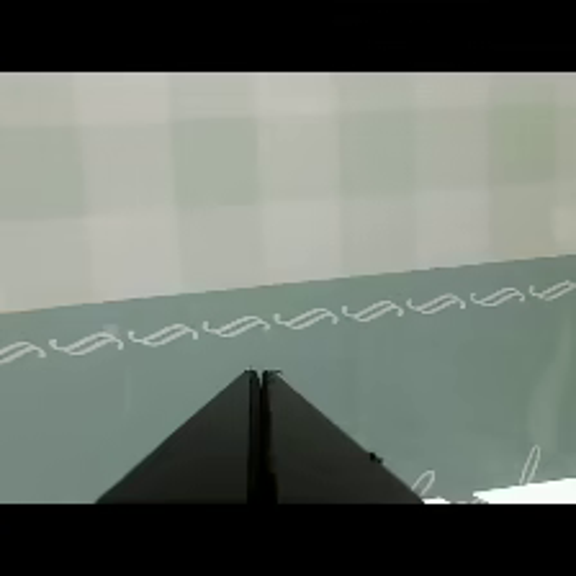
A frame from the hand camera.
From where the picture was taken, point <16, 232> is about 10 inches away.
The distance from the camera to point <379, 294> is 12 inches.
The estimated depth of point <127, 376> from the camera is 11 inches.
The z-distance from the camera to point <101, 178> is 10 inches.
